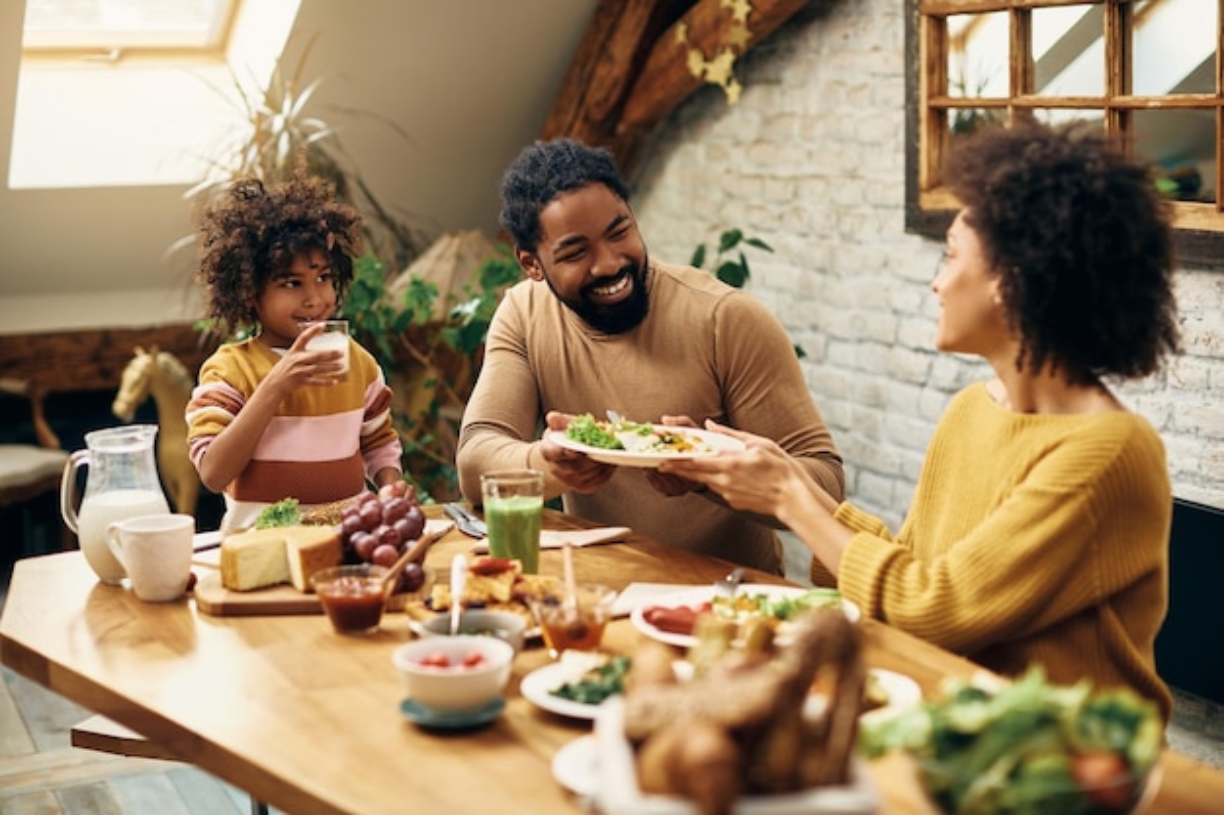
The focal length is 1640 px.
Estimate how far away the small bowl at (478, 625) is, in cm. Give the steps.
Edges: (418, 624), (524, 638)
Physical size: about 13.2 cm
Size in the image = sqrt((524 - 418)^2 + (638 - 624)^2) = 107 px
Distance = focal length * physical size / size in the image = 1640 * 13.2 / 107 = 202.3 cm
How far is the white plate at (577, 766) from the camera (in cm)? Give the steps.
Edges: (584, 735), (584, 797)
Physical size: about 6.2 cm
Size in the image = 797 - 735 = 62 px
Distance = focal length * physical size / size in the image = 1640 * 6.2 / 62 = 164.0 cm
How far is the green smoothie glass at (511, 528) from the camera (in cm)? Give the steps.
Edges: (524, 470), (524, 573)
Physical size: about 15.1 cm
Size in the image = 573 - 470 = 103 px
Distance = focal length * physical size / size in the image = 1640 * 15.1 / 103 = 240.4 cm
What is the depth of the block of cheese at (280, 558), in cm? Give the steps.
Edges: (219, 558), (341, 558)
Physical size: about 17.4 cm
Size in the image = 341 - 219 = 122 px
Distance = focal length * physical size / size in the image = 1640 * 17.4 / 122 = 233.9 cm
